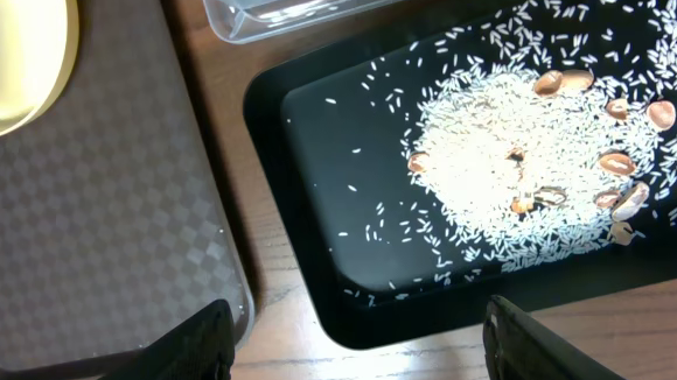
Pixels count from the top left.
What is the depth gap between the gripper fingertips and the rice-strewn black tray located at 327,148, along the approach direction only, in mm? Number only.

180

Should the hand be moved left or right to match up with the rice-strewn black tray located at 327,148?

left

